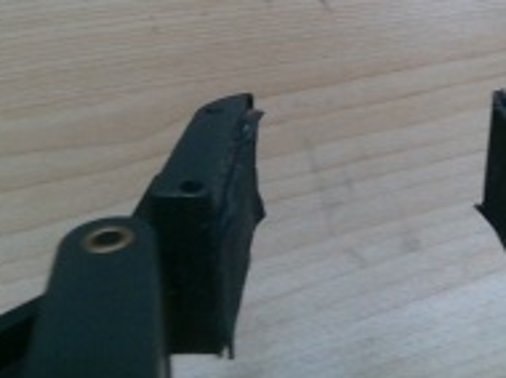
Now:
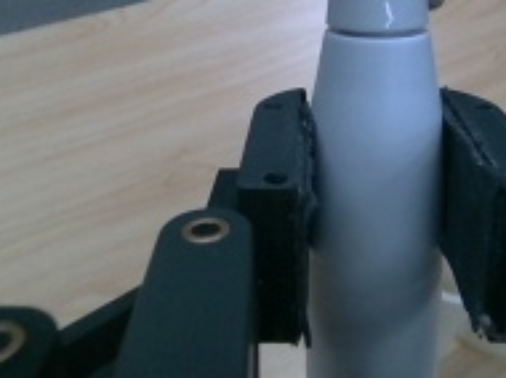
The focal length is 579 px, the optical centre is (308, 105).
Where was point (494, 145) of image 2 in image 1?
on the gripper
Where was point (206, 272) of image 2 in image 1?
on the gripper
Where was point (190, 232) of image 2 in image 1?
on the gripper
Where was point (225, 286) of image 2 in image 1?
on the gripper
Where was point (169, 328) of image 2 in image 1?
on the gripper
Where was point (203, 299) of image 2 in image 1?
on the gripper
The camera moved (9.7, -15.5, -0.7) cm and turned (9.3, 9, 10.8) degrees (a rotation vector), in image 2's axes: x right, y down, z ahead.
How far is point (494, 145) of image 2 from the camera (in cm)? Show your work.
Same point in image 1: it moves with the camera, so can't triangulate
Depth by eye ≈ 8.5 cm
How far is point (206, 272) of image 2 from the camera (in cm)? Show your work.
Same point in image 1: it moves with the camera, so can't triangulate
Depth by eye ≈ 6.3 cm
